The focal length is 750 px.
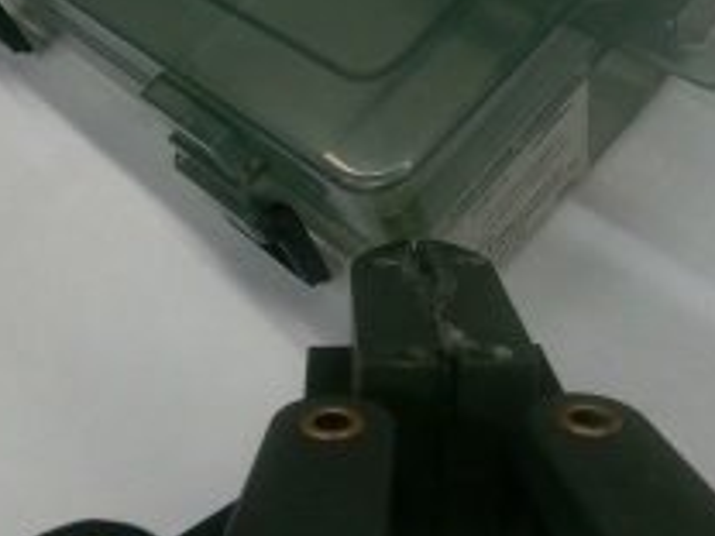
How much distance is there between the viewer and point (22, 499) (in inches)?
5.56

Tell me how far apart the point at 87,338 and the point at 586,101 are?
4.20 inches

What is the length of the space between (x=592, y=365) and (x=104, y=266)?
0.103 meters

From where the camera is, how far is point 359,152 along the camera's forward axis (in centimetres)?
10.1

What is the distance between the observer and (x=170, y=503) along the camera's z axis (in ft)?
0.431

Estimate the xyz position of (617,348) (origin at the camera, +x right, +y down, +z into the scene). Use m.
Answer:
(0.043, 0.014, 0.124)

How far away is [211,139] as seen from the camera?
0.117m

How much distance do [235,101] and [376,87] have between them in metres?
0.022

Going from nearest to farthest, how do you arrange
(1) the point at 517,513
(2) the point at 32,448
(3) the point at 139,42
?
(1) the point at 517,513 → (3) the point at 139,42 → (2) the point at 32,448

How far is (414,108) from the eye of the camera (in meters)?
0.102

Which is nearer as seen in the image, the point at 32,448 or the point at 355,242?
the point at 355,242

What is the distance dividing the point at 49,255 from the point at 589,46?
0.401ft

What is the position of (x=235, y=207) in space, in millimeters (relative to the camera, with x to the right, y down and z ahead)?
(-20, -10, 125)

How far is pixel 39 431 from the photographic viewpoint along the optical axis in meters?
0.147

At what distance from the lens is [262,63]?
0.114 meters

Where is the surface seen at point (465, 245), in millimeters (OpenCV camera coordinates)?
(16, -3, 114)

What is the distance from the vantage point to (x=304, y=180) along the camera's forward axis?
10.9 cm

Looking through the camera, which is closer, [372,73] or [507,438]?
[507,438]

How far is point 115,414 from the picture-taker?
0.472 feet

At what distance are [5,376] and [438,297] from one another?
4.26 inches

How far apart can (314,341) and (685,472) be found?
8.0 centimetres

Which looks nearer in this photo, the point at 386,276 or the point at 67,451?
the point at 386,276

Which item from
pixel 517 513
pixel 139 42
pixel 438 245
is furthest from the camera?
pixel 139 42
